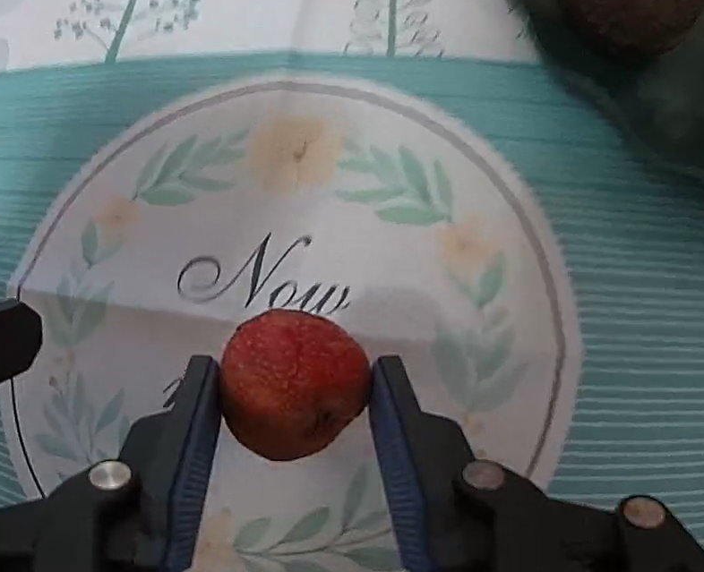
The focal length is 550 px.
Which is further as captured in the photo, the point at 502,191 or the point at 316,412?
the point at 502,191

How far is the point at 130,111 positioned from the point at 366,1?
11.2 centimetres

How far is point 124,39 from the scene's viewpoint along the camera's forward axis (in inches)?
8.68

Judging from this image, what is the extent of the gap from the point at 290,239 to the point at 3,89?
0.587 feet

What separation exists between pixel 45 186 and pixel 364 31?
0.149m

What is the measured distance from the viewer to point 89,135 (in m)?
0.205

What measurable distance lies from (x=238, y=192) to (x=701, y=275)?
16.8cm

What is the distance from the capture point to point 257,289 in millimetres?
178

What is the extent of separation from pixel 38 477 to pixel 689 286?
0.236 m

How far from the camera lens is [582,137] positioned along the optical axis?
18.3 centimetres

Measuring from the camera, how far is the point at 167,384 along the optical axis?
0.562 ft

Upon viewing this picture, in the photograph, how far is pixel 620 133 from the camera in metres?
0.182

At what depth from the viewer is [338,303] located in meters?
0.174

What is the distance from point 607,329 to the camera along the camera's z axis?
16.3 cm

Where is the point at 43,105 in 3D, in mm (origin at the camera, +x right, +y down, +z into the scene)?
(-142, -82, 215)

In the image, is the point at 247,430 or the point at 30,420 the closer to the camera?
the point at 247,430

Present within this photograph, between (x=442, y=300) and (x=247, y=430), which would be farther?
(x=442, y=300)

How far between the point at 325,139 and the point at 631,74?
0.121 metres

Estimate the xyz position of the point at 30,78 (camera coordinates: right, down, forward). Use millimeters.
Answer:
(-157, -100, 221)

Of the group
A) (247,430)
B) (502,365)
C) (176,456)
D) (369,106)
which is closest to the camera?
(176,456)

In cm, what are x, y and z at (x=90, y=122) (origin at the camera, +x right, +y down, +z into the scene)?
(-11.1, -6.9, 20.7)

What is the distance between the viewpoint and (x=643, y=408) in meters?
0.154

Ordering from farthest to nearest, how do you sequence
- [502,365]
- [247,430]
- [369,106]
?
[369,106] > [502,365] > [247,430]
